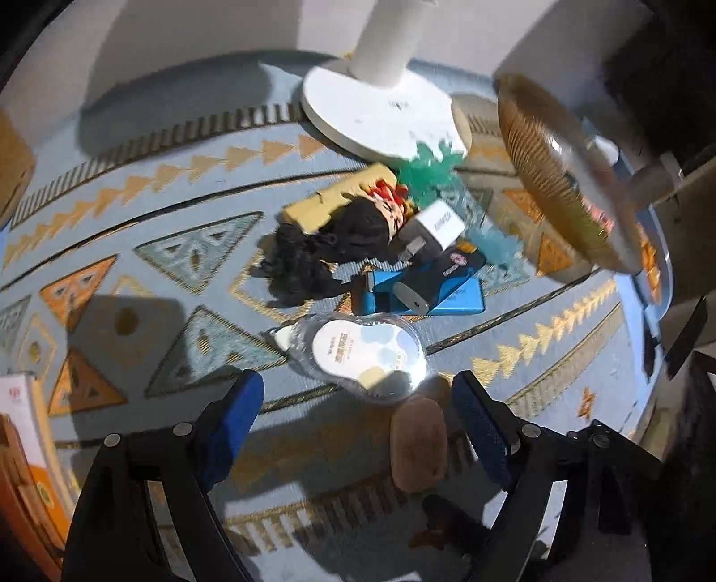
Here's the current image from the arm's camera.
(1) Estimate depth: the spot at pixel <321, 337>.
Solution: Around 12.9 centimetres.
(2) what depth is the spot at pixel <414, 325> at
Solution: Around 16.1 centimetres.
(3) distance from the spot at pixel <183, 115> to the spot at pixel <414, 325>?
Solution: Around 24.0 centimetres.
